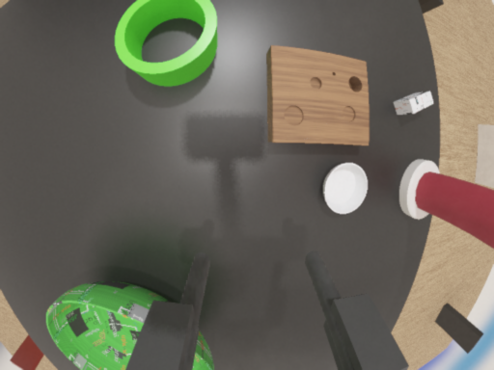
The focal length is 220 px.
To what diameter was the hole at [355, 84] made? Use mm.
18 mm
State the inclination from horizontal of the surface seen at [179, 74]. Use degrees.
90 degrees
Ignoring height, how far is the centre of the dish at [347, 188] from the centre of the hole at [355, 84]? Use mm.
117 mm
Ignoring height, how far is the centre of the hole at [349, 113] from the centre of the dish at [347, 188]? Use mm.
83 mm
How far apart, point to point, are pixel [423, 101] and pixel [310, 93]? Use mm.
168 mm
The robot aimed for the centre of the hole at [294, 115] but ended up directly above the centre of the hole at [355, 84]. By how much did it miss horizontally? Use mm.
84 mm
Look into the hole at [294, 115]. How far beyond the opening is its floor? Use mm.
3 mm
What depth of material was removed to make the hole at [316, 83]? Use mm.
5 mm
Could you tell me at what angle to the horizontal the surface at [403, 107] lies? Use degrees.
90 degrees
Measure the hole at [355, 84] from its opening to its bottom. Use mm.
21 mm
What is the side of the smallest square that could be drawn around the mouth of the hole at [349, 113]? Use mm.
17 mm
